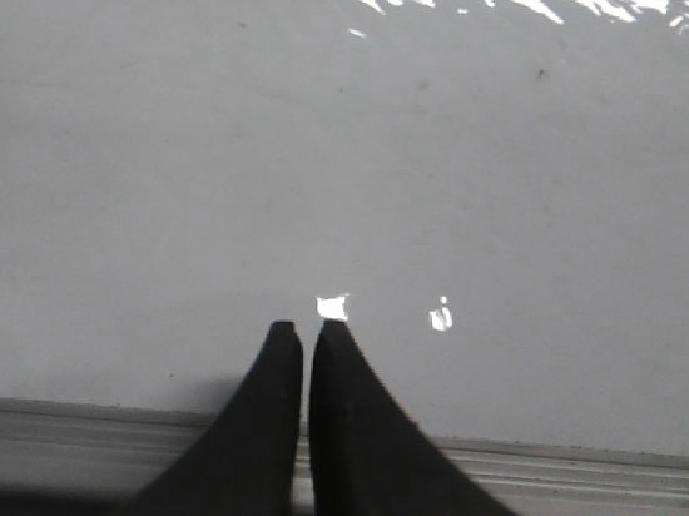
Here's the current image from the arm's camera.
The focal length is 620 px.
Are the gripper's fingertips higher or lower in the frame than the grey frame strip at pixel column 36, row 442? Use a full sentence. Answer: In the frame, the gripper's fingertips appear higher than the grey frame strip at pixel column 36, row 442.
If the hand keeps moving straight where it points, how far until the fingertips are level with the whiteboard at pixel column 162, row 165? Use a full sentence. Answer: Measured along the approach axis, the fingertips are short of the whiteboard at pixel column 162, row 165 by 54 mm.
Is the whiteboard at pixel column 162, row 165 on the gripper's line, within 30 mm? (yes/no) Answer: no
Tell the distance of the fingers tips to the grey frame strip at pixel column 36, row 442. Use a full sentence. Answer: The grey frame strip at pixel column 36, row 442 is located 79 mm from the end effector's fingertips.
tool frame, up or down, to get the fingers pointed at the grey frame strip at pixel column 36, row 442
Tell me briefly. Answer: Go down.
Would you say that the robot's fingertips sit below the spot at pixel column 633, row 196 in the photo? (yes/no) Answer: Yes.
